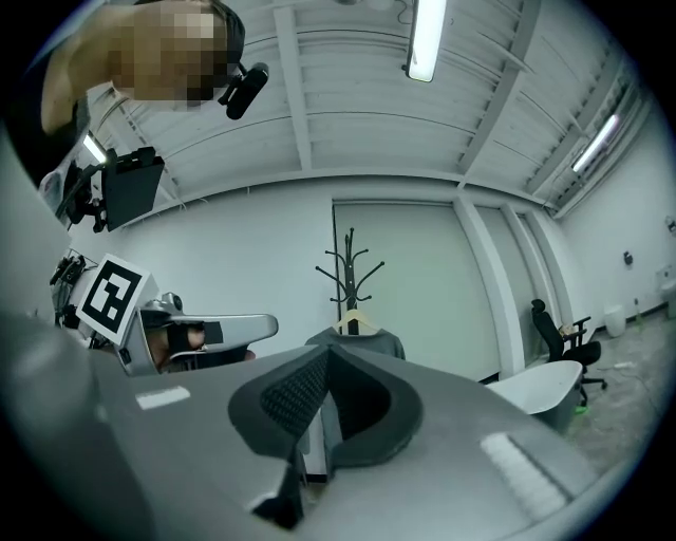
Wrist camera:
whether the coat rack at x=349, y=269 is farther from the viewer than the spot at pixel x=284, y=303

No.

